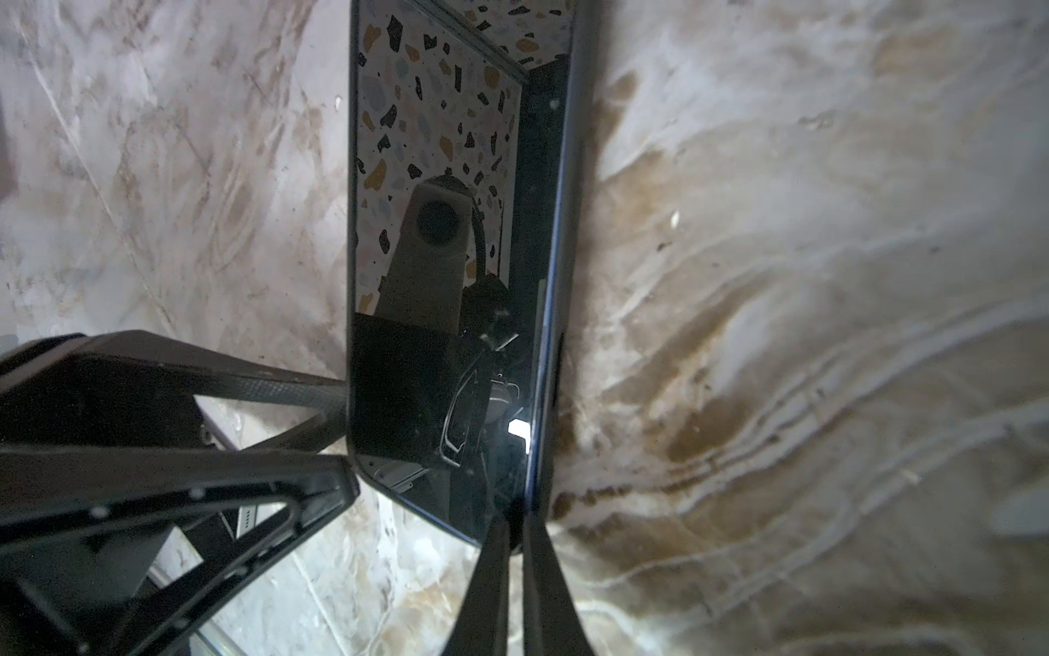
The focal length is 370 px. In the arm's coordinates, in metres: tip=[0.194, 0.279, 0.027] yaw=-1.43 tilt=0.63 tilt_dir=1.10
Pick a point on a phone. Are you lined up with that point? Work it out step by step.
Phone: pixel (471, 80)
Where the gripper would land if lowered straight down: (537, 507)
Error right in the picture ≈ -0.017 m
Error up in the picture ≈ 0.108 m
Picture right, in the arm's axes = (cos(yaw), sin(yaw)) = (cos(-1.43), sin(-1.43)) = (0.140, -0.990)
Picture up, in the arm's axes = (-sin(yaw), cos(yaw)) = (0.990, 0.140)
Move = error right · picture right + error up · picture up = -0.017 · (0.140, -0.990) + 0.108 · (0.990, 0.140) = (0.105, 0.032) m
Goal = tip + move = (0.194, 0.279) + (0.105, 0.032) = (0.299, 0.311) m
Distance to move = √(0.105² + 0.032²) = 0.110 m
Lined up (within 0.02 m)? 0.110 ≥ 0.02, so no
